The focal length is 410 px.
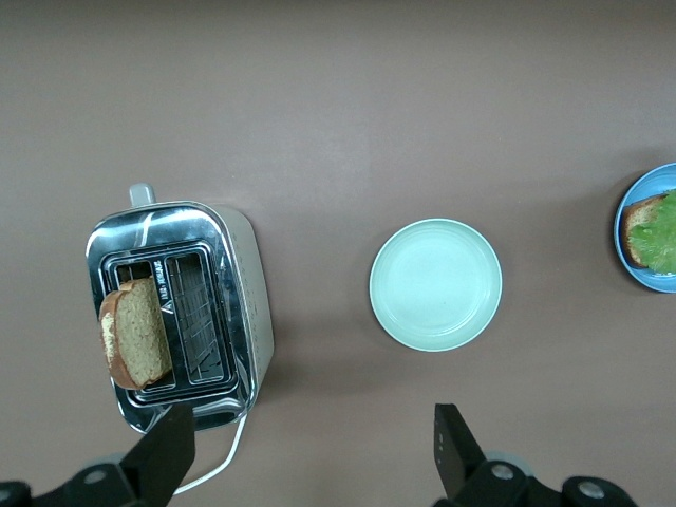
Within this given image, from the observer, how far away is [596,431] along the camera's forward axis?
0.660 m

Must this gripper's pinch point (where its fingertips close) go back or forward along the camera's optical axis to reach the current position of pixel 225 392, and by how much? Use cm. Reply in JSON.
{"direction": "forward", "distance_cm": 27.3}

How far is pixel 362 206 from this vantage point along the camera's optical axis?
0.610 m

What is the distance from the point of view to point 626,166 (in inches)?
24.53

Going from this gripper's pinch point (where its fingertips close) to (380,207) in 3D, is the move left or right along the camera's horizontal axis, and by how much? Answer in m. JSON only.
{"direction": "right", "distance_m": 0.069}

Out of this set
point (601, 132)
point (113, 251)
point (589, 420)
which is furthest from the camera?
point (589, 420)

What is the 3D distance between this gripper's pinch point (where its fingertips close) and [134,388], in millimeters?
310

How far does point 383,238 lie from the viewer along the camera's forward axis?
0.616 meters

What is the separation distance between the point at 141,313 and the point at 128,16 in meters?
0.435

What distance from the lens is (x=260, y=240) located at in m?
0.608

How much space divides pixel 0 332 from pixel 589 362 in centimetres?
90.6

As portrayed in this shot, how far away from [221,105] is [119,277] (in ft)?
0.970

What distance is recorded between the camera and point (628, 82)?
61.2 centimetres

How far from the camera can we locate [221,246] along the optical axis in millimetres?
425

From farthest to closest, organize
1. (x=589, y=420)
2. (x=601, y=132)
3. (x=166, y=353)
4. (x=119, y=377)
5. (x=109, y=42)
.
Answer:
(x=589, y=420), (x=601, y=132), (x=109, y=42), (x=166, y=353), (x=119, y=377)

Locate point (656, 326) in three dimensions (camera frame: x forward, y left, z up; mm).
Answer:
(649, -504, -110)

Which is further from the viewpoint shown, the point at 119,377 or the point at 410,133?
the point at 410,133

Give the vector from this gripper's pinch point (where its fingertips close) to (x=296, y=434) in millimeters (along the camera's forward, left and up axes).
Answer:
(473, 60, -214)

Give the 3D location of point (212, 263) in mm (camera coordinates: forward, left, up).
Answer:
(427, 134, -6)

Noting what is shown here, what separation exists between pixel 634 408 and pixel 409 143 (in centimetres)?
56.2

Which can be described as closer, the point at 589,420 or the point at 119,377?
the point at 119,377

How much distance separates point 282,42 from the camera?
22.98 inches

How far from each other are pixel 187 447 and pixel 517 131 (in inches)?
24.41

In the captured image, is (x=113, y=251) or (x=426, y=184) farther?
(x=426, y=184)

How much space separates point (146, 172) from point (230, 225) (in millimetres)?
227

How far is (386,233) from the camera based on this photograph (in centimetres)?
61.6

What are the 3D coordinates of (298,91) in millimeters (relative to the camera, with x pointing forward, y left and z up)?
(591, 62, 241)
